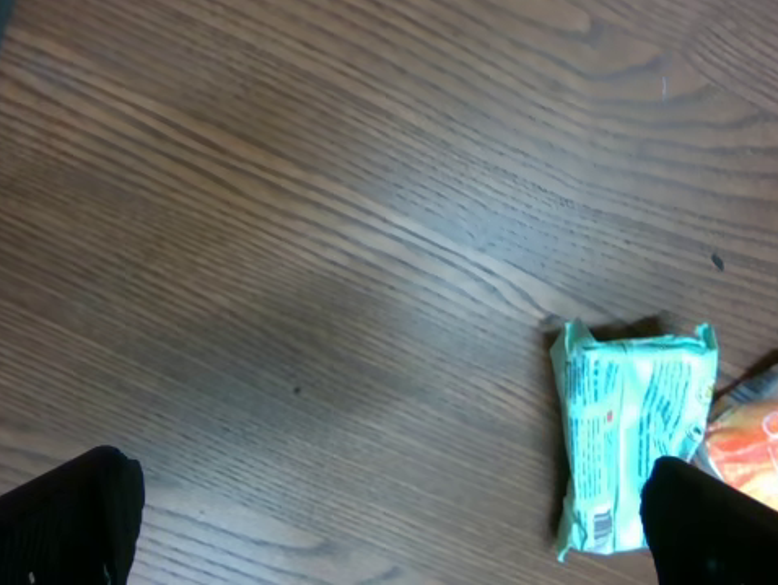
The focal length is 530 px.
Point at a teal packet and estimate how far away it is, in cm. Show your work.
Position in the image: (637, 382)
Edge pixels: (565, 440), (701, 435)
Apparent span = sqrt((701 - 565)^2 + (440 - 435)^2) = 136 px
Actual span ≈ 6.6 cm
Distance from the camera = focal length * actual span / apparent span = 530 * 6.6 / 136 = 25.7 cm
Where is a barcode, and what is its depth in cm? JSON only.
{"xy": [604, 519], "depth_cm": 25.1}
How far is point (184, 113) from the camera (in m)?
0.236
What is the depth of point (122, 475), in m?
0.094
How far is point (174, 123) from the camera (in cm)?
23.6
